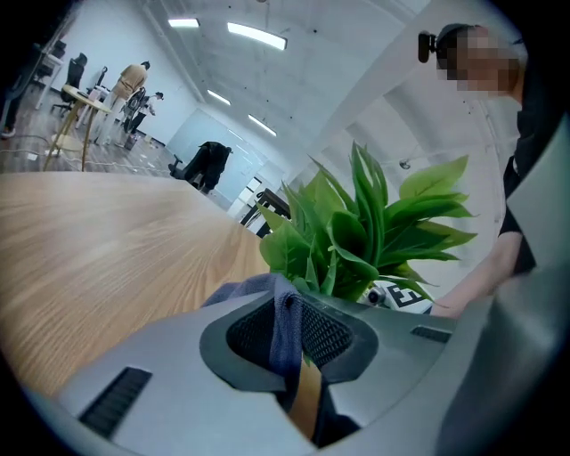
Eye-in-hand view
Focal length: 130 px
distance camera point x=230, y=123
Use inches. 165 in or so.
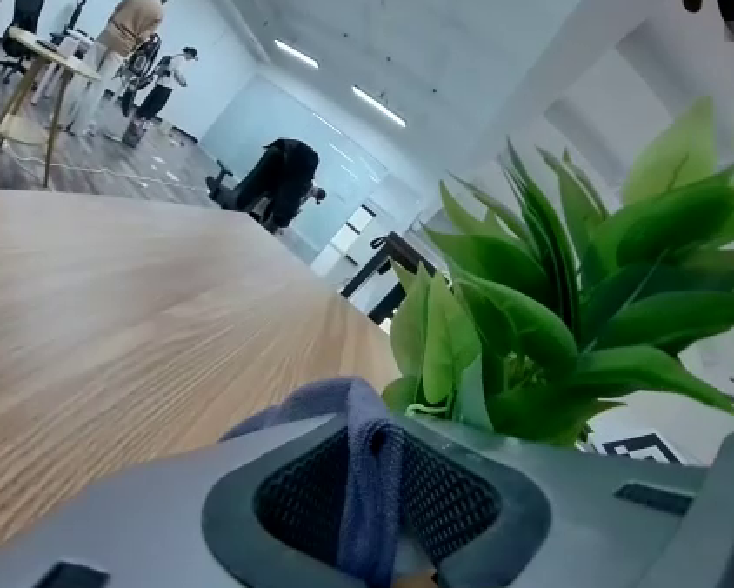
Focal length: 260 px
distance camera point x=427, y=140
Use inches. 180 in or so.
